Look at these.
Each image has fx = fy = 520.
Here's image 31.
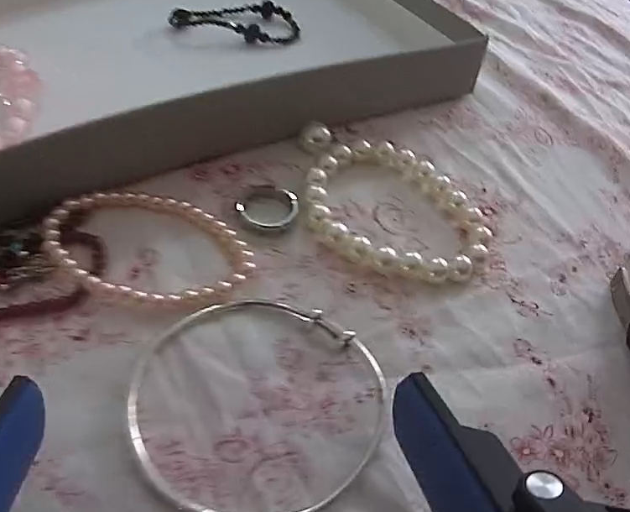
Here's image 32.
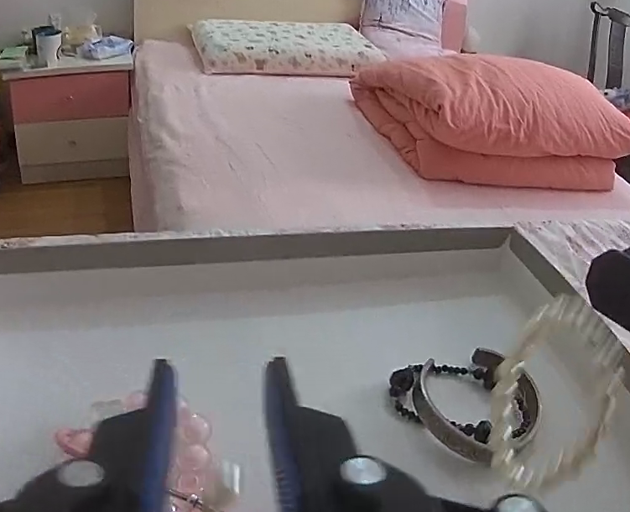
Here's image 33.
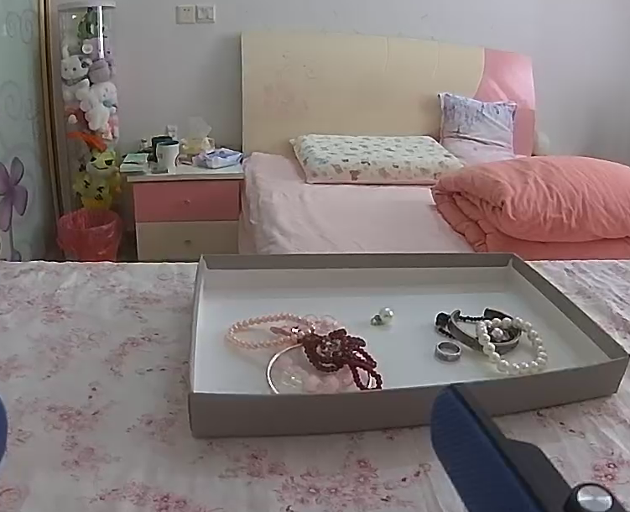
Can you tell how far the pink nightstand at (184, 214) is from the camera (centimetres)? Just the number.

203.3

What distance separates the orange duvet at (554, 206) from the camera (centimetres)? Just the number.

128.8

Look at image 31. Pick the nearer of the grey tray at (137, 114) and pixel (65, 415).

pixel (65, 415)

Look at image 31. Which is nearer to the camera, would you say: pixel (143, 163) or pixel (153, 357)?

pixel (153, 357)

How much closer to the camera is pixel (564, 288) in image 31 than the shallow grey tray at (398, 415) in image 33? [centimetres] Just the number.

12.5

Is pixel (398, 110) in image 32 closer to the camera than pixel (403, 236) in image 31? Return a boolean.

False

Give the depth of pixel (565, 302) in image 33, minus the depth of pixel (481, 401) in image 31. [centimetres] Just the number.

28.3

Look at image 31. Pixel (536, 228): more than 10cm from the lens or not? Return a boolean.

True

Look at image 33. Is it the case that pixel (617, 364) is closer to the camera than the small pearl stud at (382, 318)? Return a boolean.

True

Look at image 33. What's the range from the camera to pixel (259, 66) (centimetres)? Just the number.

214.8

